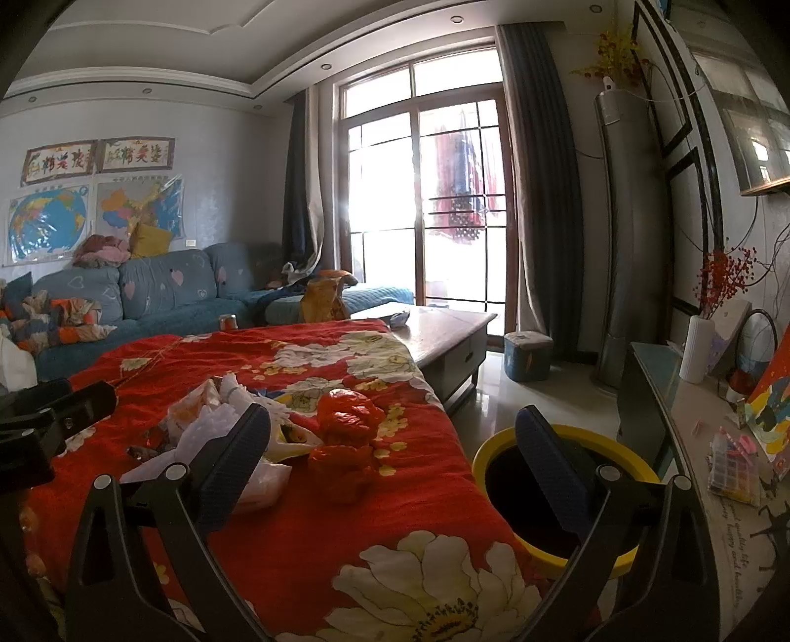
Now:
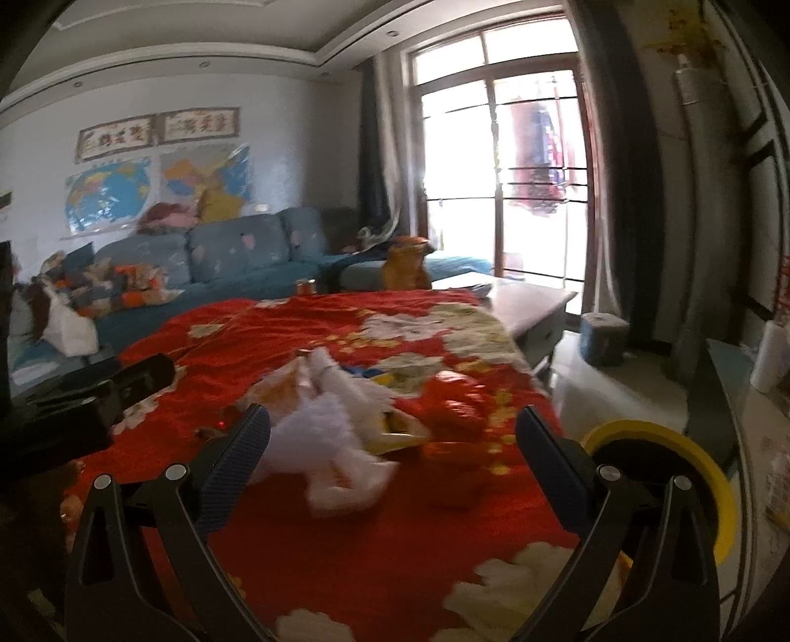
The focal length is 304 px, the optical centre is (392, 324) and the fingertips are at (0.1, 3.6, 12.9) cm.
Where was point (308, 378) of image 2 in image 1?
[217, 398]
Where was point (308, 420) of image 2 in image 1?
[207, 424]
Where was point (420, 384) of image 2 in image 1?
[318, 403]
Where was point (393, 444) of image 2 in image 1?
[289, 452]
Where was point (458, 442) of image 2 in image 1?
[339, 446]
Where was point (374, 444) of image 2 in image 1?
[272, 453]
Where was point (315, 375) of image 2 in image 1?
[224, 396]
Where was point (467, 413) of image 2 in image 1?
[349, 422]
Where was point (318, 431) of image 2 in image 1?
[215, 432]
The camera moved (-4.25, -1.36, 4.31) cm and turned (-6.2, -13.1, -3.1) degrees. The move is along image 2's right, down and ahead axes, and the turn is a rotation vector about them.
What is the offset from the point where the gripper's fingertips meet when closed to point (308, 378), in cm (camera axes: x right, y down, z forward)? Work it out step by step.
Same point in image 1: (217, 398)
Lens distortion: too large to triangulate
Depth by eye ≈ 27.9 cm
Right of the camera ≈ -8.0 cm
Down from the camera ≈ 5.2 cm
Offset = (right, down, depth) - fingertips = (-8.0, 5.2, 27.9) - (0.1, 3.6, 12.9) = (-8.1, 1.6, 15.0) cm
Is that point where the fingertips would close? no
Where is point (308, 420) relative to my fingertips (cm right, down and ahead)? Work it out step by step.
Same point in image 1: (207, 424)
Lens distortion: too large to triangulate
Depth by eye ≈ 17.5 cm
Right of the camera ≈ -5.2 cm
Down from the camera ≈ 5.9 cm
Offset = (right, down, depth) - fingertips = (-5.2, 5.9, 17.5) - (0.1, 3.6, 12.9) = (-5.3, 2.3, 4.6) cm
Is that point where the fingertips would close? no
